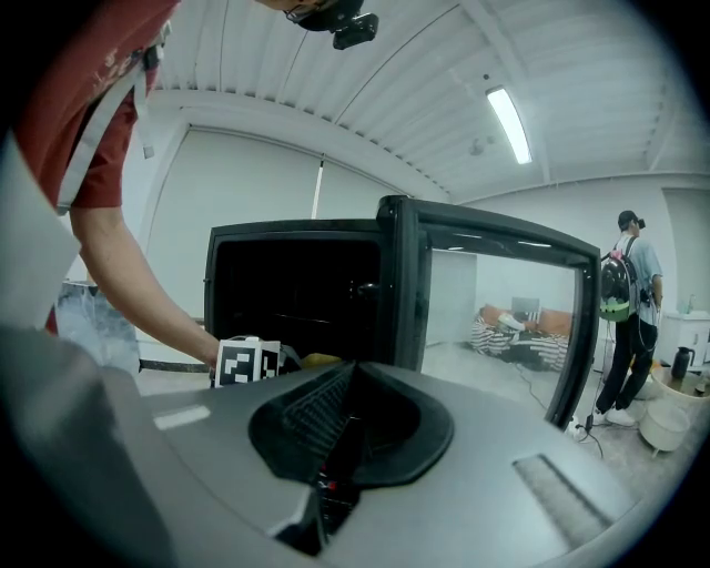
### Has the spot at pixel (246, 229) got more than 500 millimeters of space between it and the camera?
No.

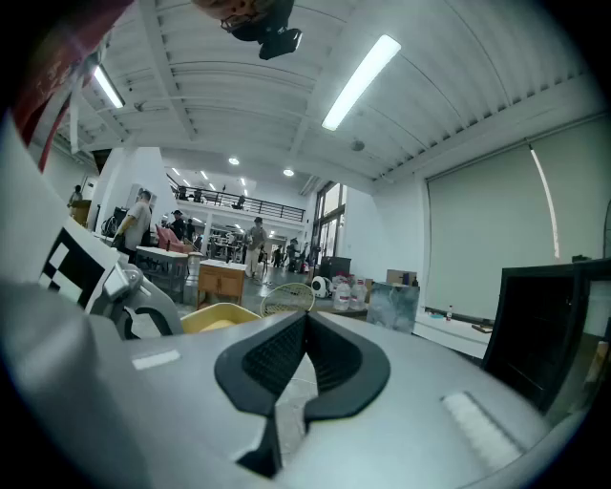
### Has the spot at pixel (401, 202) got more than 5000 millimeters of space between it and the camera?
No.

